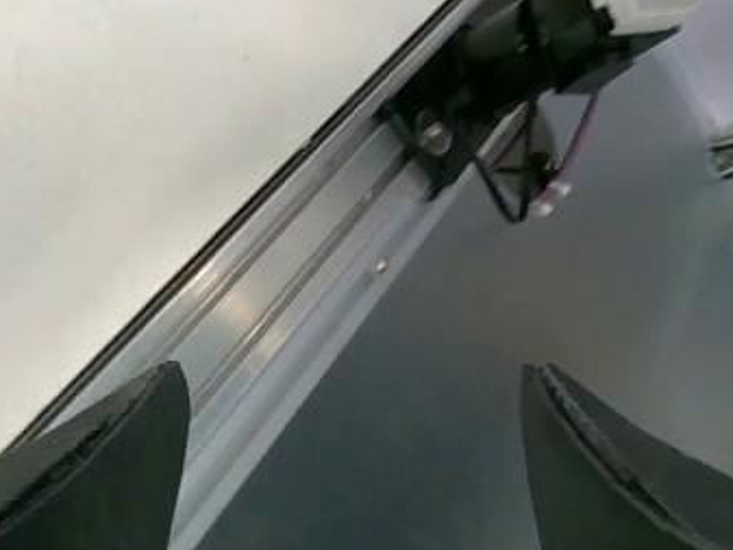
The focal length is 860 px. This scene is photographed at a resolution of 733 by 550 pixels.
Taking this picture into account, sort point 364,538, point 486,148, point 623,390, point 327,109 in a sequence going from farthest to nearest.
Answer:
point 623,390 → point 486,148 → point 327,109 → point 364,538

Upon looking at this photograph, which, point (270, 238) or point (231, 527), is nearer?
point (231, 527)

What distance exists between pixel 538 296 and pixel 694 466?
515 mm

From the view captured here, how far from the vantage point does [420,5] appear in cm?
58.9

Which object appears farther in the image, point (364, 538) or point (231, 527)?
point (364, 538)

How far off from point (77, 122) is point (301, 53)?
0.153 metres

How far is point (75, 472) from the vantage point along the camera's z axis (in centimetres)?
9.8

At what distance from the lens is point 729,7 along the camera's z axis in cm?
78.2

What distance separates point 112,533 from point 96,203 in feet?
1.018

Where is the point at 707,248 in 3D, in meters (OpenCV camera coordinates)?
(0.317, -0.024, 0.785)

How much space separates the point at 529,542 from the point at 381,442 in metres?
0.138

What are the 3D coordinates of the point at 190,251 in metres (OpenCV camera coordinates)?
(-0.087, -0.012, 0.428)

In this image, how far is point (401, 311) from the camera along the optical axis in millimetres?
513

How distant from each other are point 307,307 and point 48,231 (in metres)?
0.144

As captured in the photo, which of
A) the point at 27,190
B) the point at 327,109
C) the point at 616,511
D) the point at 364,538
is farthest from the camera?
the point at 327,109

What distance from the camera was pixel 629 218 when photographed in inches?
27.82

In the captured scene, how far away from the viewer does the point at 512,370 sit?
0.569 meters

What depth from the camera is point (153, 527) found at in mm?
131

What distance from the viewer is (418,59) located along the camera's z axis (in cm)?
57.3

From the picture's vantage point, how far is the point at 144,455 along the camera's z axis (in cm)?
12.5

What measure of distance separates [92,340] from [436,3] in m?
0.353

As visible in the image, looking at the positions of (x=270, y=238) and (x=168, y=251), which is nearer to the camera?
(x=168, y=251)

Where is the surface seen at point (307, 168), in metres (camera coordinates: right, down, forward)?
(-0.033, -0.061, 0.490)
